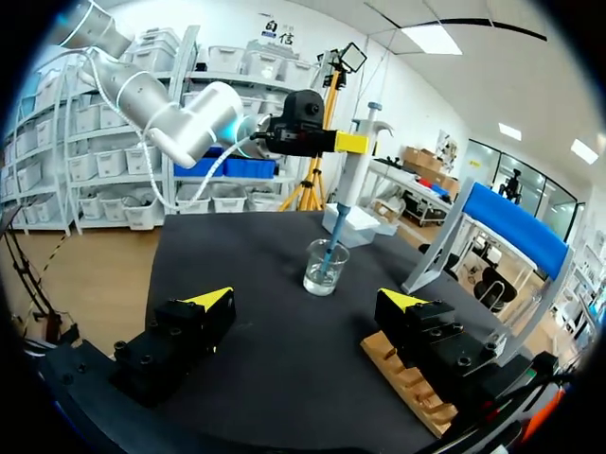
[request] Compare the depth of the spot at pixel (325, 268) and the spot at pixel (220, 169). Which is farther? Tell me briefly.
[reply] the spot at pixel (220, 169)
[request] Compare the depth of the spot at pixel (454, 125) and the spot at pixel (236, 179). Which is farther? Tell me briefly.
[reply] the spot at pixel (454, 125)
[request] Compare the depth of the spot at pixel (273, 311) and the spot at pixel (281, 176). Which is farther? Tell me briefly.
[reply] the spot at pixel (281, 176)
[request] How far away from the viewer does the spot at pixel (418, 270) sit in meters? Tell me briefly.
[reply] Estimated at 0.36 meters.
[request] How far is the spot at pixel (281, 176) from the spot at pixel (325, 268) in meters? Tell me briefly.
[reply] Around 1.60 meters.
